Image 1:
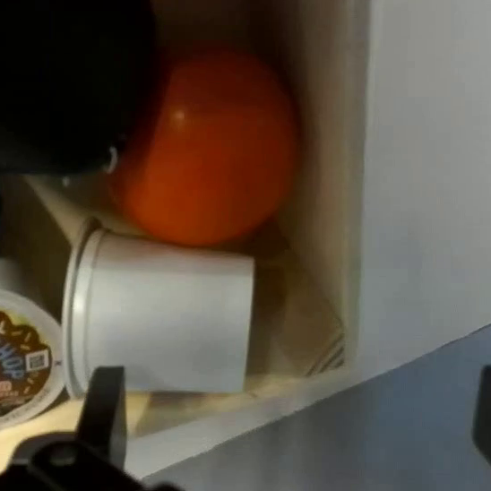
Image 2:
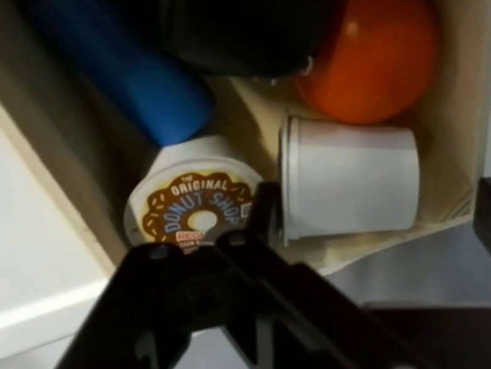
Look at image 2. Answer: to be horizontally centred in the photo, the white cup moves left.
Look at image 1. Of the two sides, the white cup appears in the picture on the left.
